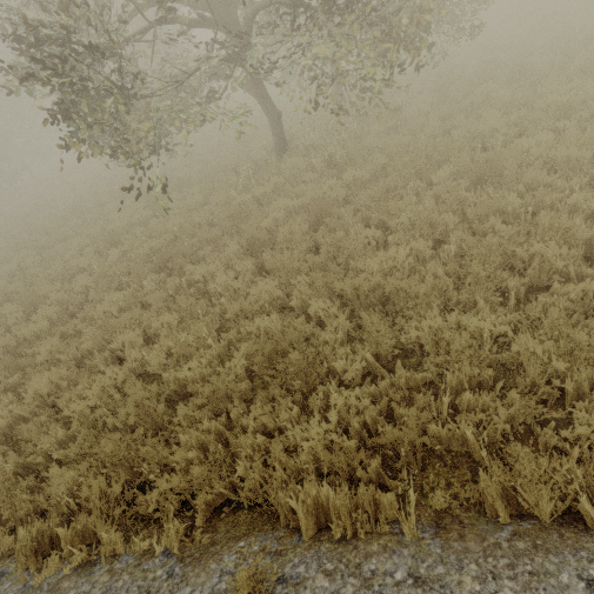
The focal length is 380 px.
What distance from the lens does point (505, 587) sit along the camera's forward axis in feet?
7.76

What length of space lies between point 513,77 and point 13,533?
571 inches

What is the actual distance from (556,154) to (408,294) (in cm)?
400

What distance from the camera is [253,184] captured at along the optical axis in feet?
34.5

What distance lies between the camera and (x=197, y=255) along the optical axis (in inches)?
354

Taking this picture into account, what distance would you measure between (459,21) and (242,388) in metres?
13.9

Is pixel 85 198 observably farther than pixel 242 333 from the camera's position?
Yes

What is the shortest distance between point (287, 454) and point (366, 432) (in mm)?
906

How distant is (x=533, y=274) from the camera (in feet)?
16.1

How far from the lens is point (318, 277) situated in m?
5.96

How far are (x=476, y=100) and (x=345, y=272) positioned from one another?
7.59 m

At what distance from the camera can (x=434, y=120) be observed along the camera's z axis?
1047 cm

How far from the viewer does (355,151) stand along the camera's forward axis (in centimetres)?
1013

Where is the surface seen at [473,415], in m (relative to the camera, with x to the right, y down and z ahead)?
(1.65, 1.12, 3.57)

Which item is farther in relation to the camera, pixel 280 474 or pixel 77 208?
pixel 77 208

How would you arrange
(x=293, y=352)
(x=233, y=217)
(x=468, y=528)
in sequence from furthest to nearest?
(x=233, y=217)
(x=293, y=352)
(x=468, y=528)

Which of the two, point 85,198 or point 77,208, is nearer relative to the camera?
point 77,208

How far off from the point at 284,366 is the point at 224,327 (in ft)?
7.57

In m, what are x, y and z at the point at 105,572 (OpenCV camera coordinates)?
(-1.74, 2.51, 3.21)

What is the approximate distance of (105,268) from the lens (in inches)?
365

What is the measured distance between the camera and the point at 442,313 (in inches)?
186

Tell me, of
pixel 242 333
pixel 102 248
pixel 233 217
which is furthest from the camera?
pixel 102 248

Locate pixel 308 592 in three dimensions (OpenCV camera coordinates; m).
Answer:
(0.08, 2.14, 2.62)
